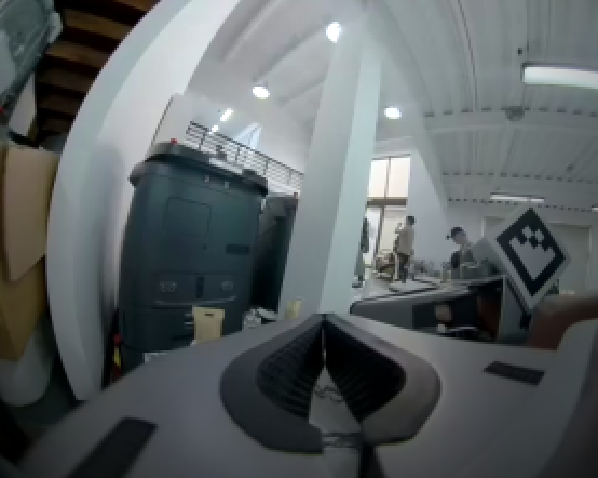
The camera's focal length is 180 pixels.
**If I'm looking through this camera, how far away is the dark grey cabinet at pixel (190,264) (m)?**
0.62

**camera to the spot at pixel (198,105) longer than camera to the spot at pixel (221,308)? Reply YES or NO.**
YES

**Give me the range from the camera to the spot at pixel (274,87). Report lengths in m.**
4.14

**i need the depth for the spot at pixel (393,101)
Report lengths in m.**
1.39

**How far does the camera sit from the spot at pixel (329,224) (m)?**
0.66

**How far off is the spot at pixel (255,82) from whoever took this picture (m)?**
4.03

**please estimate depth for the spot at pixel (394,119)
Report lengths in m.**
4.15

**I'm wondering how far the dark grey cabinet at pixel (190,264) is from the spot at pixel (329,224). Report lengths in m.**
0.53

